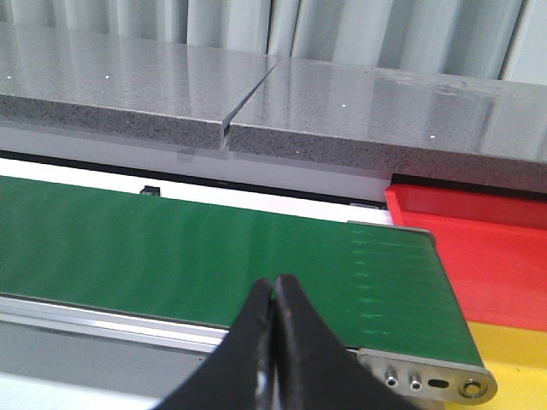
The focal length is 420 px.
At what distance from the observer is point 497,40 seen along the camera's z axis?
1.041 metres

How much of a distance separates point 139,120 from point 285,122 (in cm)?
18.8

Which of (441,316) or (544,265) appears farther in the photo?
(544,265)

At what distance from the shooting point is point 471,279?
43.6 centimetres

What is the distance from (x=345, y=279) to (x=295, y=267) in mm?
38

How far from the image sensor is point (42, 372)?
0.292m

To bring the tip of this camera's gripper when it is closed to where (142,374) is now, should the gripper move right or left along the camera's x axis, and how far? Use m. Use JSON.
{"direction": "left", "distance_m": 0.088}

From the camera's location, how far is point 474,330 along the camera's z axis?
33.6 cm

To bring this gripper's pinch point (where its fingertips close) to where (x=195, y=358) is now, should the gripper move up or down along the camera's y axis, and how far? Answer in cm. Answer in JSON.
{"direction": "down", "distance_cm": 7.0}

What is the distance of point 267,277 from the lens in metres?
0.302

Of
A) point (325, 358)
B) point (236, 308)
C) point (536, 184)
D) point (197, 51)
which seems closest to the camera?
point (325, 358)

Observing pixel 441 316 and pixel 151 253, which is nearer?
pixel 441 316

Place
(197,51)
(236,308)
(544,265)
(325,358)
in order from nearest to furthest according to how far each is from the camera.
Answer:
1. (325,358)
2. (236,308)
3. (544,265)
4. (197,51)

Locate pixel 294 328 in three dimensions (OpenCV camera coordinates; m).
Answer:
(0.005, 0.027, 0.085)

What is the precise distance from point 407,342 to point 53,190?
32.4 cm

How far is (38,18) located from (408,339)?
1.331 meters

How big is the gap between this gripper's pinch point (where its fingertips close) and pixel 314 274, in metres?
0.198

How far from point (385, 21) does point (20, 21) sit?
1.007m

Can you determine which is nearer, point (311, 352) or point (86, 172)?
point (311, 352)

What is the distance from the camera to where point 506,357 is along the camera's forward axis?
337 millimetres

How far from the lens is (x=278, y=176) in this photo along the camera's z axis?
1.859 feet

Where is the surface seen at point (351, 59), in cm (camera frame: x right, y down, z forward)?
(21.6, -36.2, 112.8)

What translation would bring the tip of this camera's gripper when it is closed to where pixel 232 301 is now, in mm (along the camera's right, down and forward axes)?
(-28, 38, 161)

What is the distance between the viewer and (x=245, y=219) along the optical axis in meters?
0.372

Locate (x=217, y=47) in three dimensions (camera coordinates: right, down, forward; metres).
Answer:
(-0.146, -0.405, 1.159)

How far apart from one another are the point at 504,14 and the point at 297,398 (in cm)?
119.5

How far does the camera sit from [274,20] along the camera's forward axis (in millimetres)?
1083
